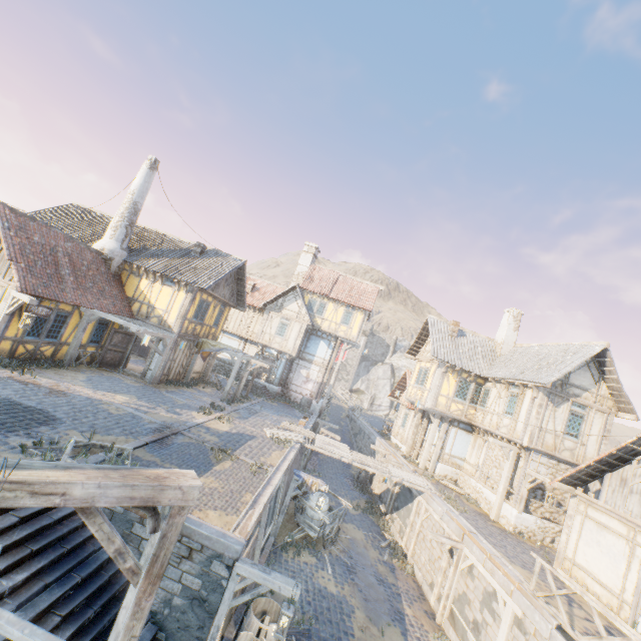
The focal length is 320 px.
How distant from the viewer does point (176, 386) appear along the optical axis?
19125 millimetres

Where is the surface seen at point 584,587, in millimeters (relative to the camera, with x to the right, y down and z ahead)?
(9277, 9382, 11266)

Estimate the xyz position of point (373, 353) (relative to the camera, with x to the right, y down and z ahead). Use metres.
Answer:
(10.97, 6.79, 66.88)

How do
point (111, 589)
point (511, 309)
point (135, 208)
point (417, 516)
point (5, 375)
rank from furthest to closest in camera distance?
point (511, 309)
point (135, 208)
point (417, 516)
point (5, 375)
point (111, 589)

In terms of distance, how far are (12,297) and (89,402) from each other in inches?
191

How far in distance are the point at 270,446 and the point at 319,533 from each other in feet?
13.8

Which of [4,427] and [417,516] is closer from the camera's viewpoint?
[4,427]

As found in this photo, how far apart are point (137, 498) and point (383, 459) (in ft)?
63.7

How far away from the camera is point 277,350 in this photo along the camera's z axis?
2703 cm

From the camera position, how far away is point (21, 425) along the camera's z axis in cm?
864

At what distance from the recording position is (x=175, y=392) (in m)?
17.8

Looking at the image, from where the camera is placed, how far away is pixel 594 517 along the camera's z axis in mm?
11820

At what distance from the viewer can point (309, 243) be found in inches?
1240

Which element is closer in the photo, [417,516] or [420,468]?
[417,516]

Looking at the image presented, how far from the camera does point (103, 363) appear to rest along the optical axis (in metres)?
17.2

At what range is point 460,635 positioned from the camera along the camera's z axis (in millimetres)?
11219

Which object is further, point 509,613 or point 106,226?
point 106,226

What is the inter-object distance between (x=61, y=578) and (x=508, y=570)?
12.3 meters

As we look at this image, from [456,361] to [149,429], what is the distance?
55.8 feet

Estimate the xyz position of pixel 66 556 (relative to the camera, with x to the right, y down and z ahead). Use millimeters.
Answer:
(-5004, 4648, 6316)

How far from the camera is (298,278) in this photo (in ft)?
102

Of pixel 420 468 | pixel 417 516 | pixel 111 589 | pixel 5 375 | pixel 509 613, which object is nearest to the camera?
pixel 111 589

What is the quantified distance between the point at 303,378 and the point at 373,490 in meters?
10.4
